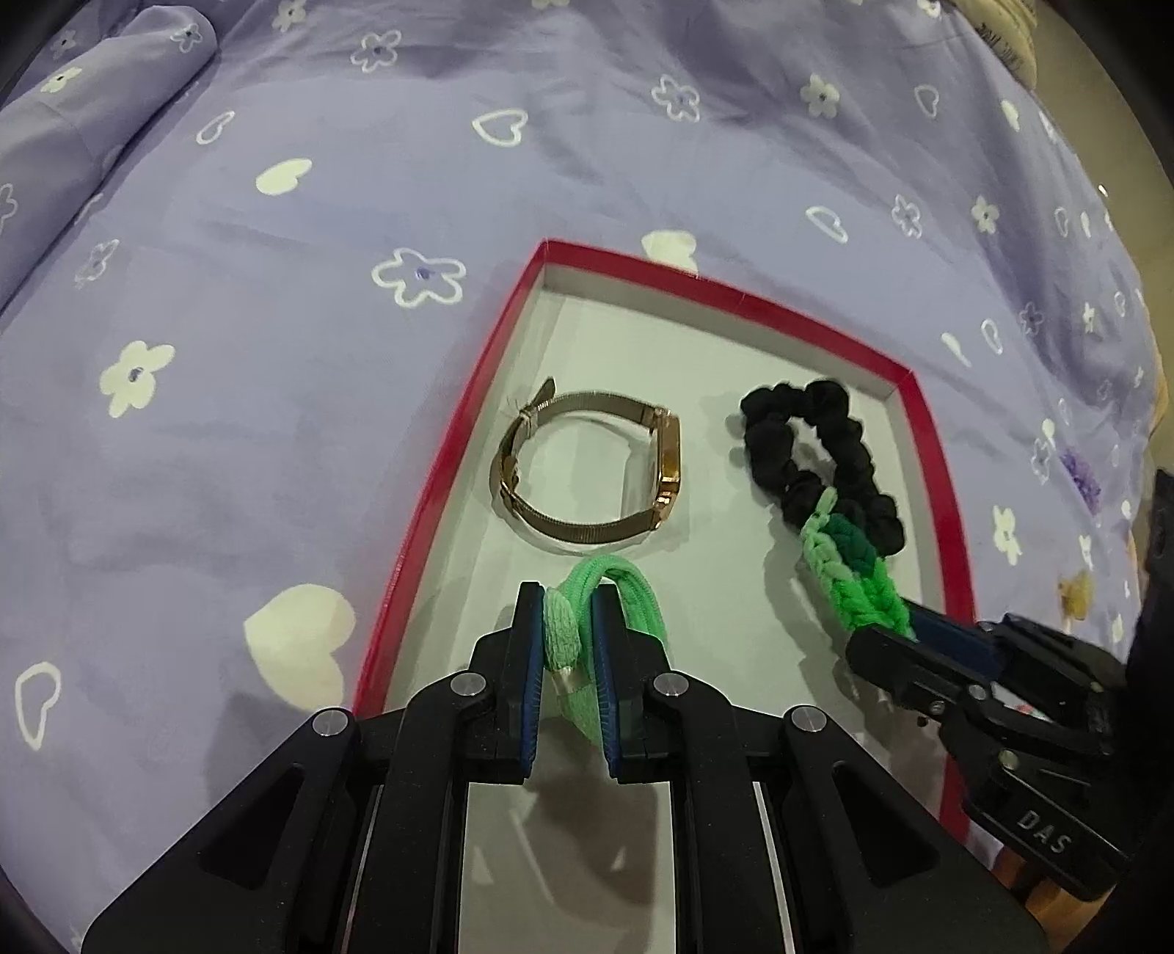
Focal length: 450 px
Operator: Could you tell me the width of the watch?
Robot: Approximately 0.061 m.
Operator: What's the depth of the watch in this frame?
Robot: Approximately 0.161 m.
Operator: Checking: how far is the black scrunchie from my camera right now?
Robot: Approximately 0.170 m.
